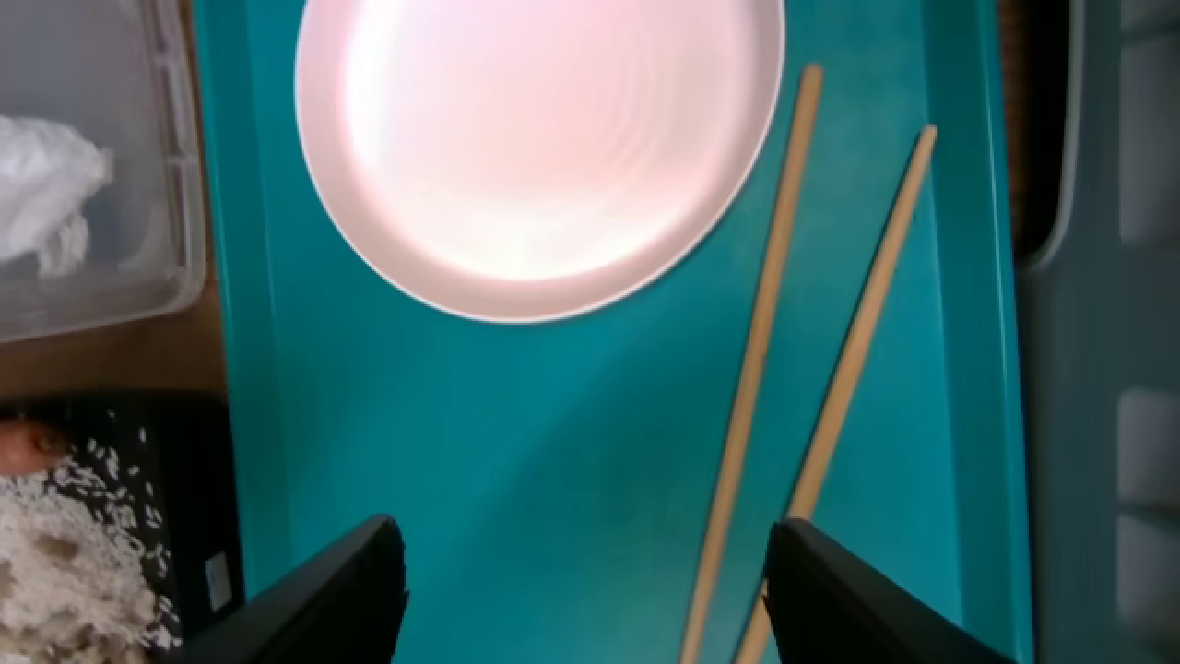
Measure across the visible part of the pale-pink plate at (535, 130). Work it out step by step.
True span ≈ 17.4 cm
Edge pixels: (306, 161), (753, 161)
Span in the image = 753 - 306 = 447 px
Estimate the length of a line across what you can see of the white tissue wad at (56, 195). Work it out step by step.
True span ≈ 7.0 cm
Edge pixels: (56, 124), (56, 275)
Span in the image = 275 - 124 = 151 px
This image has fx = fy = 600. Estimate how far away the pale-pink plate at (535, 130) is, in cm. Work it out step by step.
Depth = focal length · true span / span in the image = 600 · 17.4 / 447 = 23.4 cm
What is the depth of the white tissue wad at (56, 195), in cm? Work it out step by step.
Depth = focal length · true span / span in the image = 600 · 7.0 / 151 = 27.8 cm
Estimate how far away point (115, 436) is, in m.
0.297
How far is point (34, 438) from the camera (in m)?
0.280
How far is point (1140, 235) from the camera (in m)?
0.144
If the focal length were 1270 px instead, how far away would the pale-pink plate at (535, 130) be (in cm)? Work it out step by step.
Depth = focal length · true span / span in the image = 1270 · 17.4 / 447 = 49.4 cm
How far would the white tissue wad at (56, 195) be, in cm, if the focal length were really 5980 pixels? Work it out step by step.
Depth = focal length · true span / span in the image = 5980 · 7.0 / 151 = 277.2 cm
